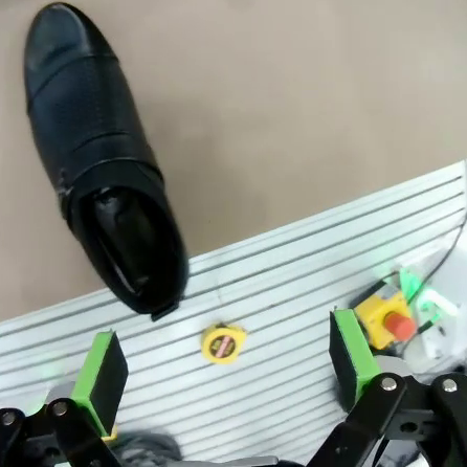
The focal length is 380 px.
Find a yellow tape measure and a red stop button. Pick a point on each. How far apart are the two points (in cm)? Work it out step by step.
Yellow tape measure: pixel (220, 342), depth ~ 53.1 cm
Red stop button: pixel (388, 320), depth ~ 52.5 cm
Offset in the image plane ~ 25.7 cm
Depth offset = 53.1 - 52.5 = 0.6 cm
Total distance = sqrt(offset in the image plane**2 + depth offset**2) = sqrt(25.7**2 + 0.6**2) = 25.7 cm
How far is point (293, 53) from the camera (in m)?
0.341
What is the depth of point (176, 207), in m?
0.351
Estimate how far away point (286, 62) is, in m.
0.342
